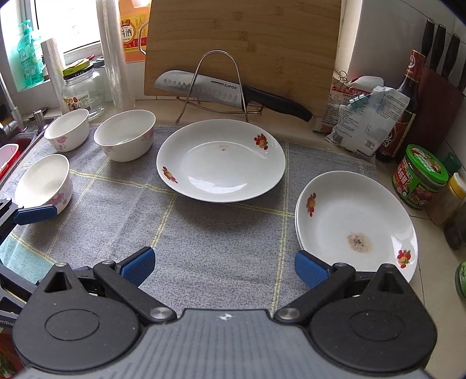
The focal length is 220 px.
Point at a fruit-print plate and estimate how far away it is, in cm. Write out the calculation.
Pixel: (212, 161)
Opposite edges: (156, 160), (285, 160)
Size in the image = 285 - 156 = 129 px
Actual size ≈ 18.2 cm
Distance from the camera = focal length * actual size / size in the image = 220 * 18.2 / 129 = 31.0 cm
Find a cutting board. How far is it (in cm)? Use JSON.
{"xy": [282, 44], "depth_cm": 29.3}
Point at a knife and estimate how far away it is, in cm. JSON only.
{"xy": [207, 88], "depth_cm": 35.3}
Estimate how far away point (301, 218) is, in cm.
23.8
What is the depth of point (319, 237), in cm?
24.8
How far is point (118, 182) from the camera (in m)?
0.306
